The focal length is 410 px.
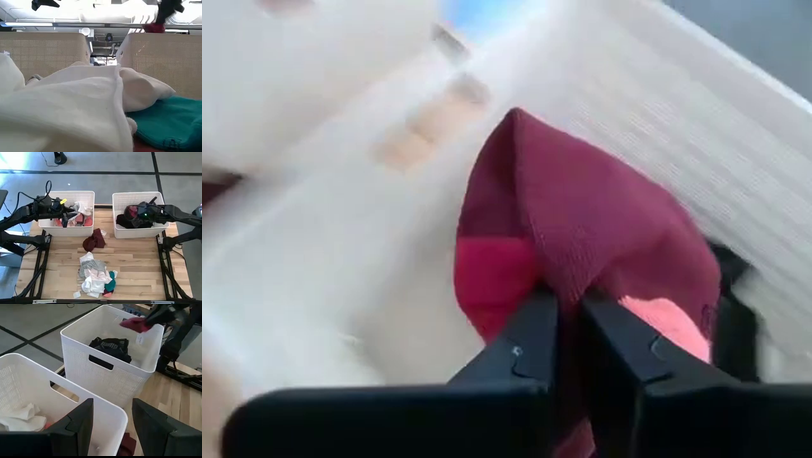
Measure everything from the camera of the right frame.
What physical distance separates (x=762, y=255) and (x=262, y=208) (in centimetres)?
33.9

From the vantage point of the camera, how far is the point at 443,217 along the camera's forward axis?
1.181 feet

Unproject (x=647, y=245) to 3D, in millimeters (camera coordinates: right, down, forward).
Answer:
(40, 5, 114)

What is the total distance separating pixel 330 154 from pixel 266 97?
0.596 feet

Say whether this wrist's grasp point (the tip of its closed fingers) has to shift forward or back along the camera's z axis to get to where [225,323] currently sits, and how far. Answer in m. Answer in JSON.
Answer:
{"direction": "forward", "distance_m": 0.071}

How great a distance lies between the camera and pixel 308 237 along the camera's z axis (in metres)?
0.225

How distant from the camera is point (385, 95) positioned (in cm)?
21.9

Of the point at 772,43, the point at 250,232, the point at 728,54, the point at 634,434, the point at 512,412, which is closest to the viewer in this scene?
the point at 512,412

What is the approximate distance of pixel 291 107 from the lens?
0.362 metres

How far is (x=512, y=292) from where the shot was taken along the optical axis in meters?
0.109

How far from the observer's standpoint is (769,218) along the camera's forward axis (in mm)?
296

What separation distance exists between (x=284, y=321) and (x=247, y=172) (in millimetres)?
206

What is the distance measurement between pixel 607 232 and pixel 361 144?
0.147 m

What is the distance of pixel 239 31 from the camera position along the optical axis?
0.281m

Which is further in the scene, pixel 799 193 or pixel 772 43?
pixel 772 43

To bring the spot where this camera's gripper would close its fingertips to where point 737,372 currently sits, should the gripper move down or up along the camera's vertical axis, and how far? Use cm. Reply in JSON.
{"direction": "down", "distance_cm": 7.8}

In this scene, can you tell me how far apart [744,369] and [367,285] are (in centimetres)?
28.0

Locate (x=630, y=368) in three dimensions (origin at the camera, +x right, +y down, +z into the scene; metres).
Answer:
(0.019, 0.022, 0.063)

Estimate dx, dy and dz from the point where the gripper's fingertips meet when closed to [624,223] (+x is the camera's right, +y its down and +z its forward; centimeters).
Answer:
(1.5, -2.0, 0.5)

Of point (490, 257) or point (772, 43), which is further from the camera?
point (772, 43)

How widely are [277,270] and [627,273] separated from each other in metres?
0.187

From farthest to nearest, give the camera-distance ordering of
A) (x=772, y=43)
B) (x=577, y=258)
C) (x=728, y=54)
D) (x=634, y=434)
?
(x=772, y=43) → (x=728, y=54) → (x=577, y=258) → (x=634, y=434)

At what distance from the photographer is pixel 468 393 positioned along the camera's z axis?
3.6 cm

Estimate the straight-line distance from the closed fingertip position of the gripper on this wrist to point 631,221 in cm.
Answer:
2.8

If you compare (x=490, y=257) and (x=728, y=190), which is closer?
(x=490, y=257)

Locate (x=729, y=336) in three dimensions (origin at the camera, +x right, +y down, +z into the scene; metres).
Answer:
(0.155, 0.075, 0.275)

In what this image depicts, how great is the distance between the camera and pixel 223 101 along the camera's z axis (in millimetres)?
309
